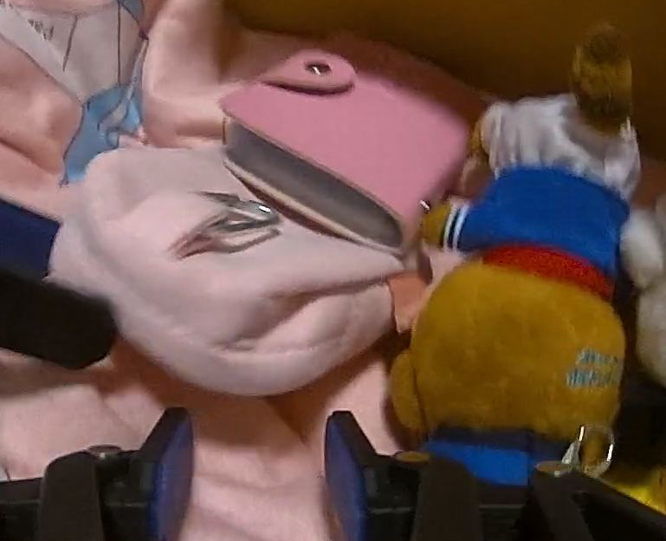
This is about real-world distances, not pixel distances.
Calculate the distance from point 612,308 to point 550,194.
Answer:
4.0 centimeters
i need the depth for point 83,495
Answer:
7.8 centimeters
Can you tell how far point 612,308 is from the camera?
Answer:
19.0 centimeters
